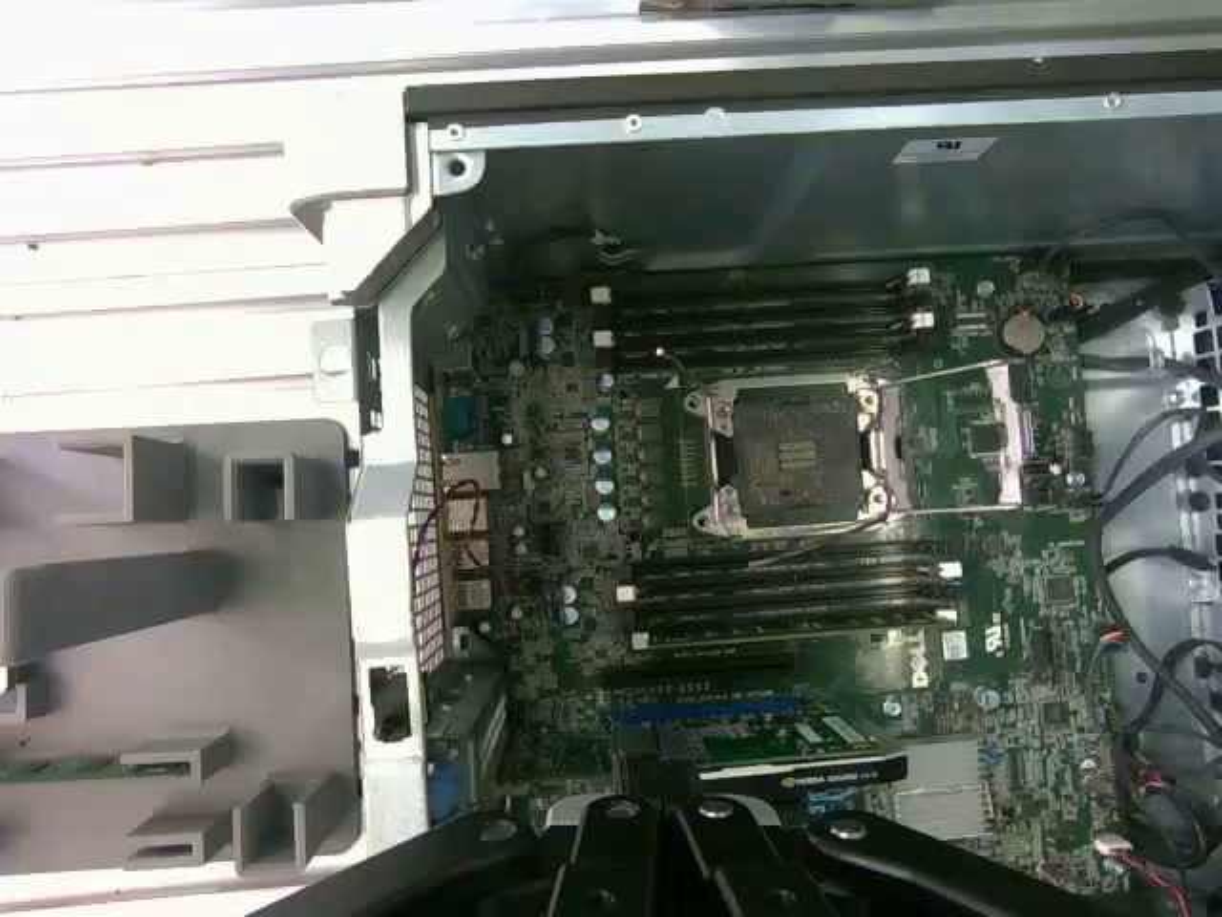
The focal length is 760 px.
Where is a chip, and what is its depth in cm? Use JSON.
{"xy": [795, 434], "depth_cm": 35.7}
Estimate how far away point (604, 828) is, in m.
0.111
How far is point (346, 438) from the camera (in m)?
0.369
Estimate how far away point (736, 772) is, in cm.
28.1
